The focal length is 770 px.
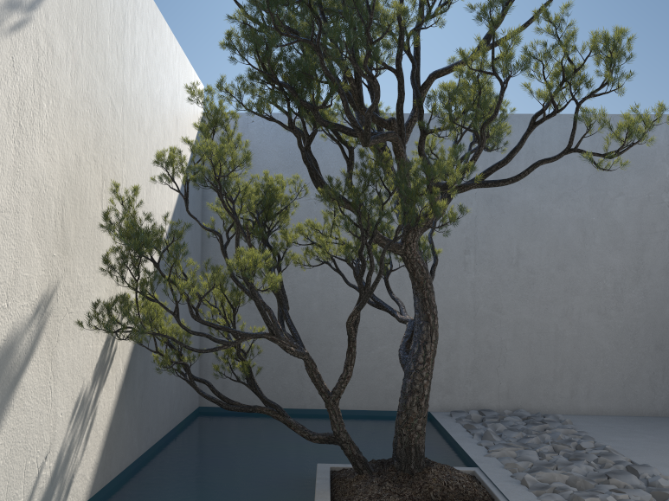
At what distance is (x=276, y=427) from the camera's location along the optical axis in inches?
248

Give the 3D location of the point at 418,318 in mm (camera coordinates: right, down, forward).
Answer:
(459, 377, 4220)

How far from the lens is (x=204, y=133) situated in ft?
13.7

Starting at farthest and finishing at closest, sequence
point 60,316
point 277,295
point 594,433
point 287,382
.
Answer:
point 287,382 → point 594,433 → point 277,295 → point 60,316

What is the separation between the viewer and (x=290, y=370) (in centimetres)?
706

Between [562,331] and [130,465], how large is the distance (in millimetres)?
4244

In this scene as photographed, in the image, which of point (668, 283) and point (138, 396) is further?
point (668, 283)

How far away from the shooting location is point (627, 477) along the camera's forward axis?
441cm

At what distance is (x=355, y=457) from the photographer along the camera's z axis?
4.11 m

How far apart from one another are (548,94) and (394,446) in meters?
1.98

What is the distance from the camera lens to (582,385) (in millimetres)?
7080

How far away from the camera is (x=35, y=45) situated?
10.1ft

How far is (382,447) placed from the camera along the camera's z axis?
552 cm

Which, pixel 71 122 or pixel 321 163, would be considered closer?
pixel 71 122

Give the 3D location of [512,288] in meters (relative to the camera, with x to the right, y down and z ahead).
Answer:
(1.63, 0.35, 7.13)

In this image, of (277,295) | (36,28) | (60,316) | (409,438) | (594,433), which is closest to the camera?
(36,28)

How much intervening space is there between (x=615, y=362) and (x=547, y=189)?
170 centimetres

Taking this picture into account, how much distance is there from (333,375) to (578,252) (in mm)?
2513

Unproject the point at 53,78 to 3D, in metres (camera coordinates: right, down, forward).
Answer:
(-1.20, -0.74, 3.27)

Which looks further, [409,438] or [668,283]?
[668,283]

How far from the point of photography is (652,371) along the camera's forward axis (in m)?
7.10

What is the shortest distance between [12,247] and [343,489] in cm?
220

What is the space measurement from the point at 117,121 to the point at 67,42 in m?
0.84
